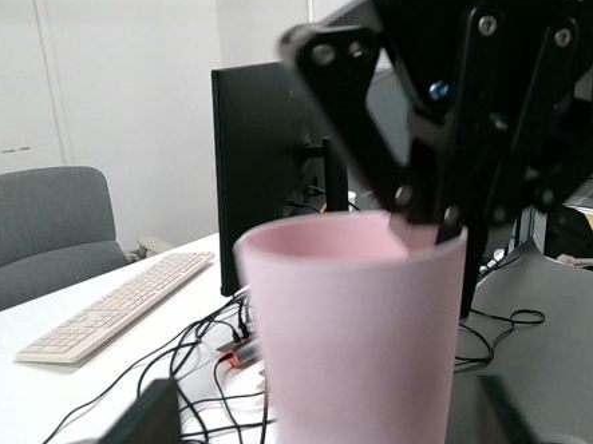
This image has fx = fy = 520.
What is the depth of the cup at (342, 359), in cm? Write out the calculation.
Real size ≈ 6.4 cm
Endpoints: (261, 359), (454, 359)
Apparent size = 454 − 261 = 193 px
Depth = focal length × real size ÷ apparent size = 520 × 6.4 ÷ 193 = 17.2 cm
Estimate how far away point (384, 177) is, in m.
0.171
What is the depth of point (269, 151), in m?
0.816
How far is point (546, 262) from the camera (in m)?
1.183
